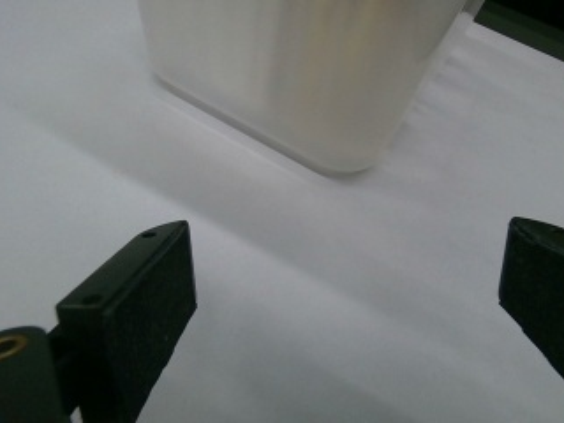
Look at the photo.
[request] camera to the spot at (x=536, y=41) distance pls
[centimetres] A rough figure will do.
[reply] 140 centimetres
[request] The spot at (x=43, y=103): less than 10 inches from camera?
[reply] Yes
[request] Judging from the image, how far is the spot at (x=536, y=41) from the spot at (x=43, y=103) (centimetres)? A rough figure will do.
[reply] 175 centimetres
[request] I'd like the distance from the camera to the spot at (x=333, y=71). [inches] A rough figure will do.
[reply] 6 inches
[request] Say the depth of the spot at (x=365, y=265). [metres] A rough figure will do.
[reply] 0.16 metres
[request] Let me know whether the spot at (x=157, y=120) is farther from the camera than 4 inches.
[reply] Yes
